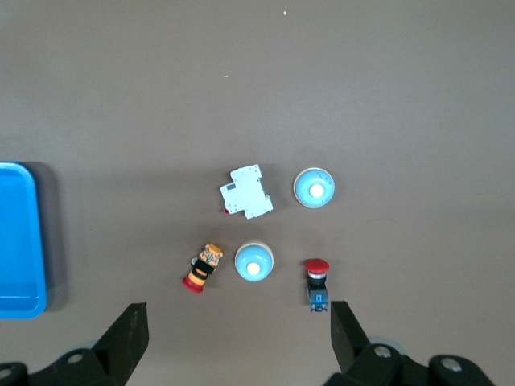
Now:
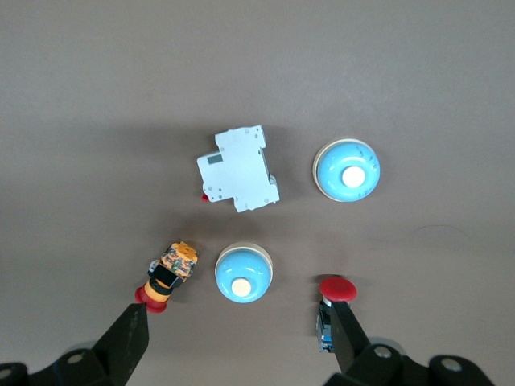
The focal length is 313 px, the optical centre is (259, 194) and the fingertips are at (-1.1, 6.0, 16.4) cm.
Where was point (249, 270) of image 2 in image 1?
[257, 258]
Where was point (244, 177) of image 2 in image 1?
[249, 196]
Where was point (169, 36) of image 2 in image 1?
[197, 115]
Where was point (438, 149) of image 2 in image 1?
[371, 170]
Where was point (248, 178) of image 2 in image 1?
[252, 197]
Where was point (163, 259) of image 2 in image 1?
[201, 255]
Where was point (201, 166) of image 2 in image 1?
[223, 191]
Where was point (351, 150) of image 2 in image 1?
[314, 175]
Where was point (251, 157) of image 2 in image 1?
[253, 183]
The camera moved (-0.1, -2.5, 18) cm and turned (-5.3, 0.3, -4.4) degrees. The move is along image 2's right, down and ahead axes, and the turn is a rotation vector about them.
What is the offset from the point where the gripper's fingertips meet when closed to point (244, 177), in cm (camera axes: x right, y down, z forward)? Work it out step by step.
Same point in image 1: (249, 196)
Lens distortion: small, but the shift is too small to rely on once the turn is undone
Estimated depth: about 29.2 cm
Right of the camera = (x - centre x) * depth / focal length = (244 - 259) * 29.2 / 313 = -1.4 cm
Down from the camera = (y - centre y) * depth / focal length = (177 - 194) * 29.2 / 313 = -1.6 cm
From the fingertips = (right, down, depth) - fingertips = (-1.4, -1.6, 29.2) - (-1.1, 6.0, 16.4) = (-0.3, -7.6, 12.8) cm
Would the fingertips close on that exact spot? no
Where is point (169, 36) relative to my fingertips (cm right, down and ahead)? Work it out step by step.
Same point in image 1: (197, 115)
Lens distortion: small
Without the rotation = (197, 115) rotated by (5.3, -0.3, 4.4) degrees = (201, 79)
Disparity in y = 79 - 36 = 43 px
Pixels from centre = 79 - 194 = -115 px
Depth = (focal length * move down - pixels from centre * move ahead) / disparity = (313 * (-2.5) - (-115) * 18) / 43 = (-782.5 - (-2070)) / 43 = 1287.5 / 43 = 29.9 cm
Right of the camera: about -8.7 cm
Down from the camera: about -15.2 cm
From the fingertips = (right, down, depth) - fingertips = (-8.7, -15.2, 29.9) - (-1.1, 6.0, 16.4) = (-7.6, -21.2, 13.5) cm
Would the fingertips close on that exact spot? no
